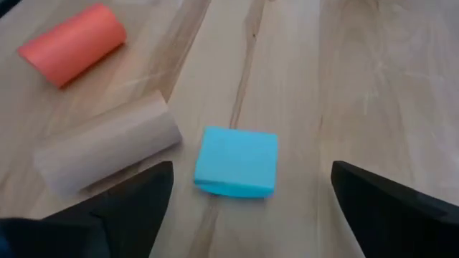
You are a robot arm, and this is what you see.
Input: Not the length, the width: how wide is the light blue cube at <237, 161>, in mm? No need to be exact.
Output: 36
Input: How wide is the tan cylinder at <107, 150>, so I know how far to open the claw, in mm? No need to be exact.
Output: 28
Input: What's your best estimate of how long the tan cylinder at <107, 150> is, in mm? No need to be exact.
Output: 61
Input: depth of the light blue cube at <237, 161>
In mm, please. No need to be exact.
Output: 106
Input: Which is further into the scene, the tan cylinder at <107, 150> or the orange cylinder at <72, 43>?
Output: orange cylinder
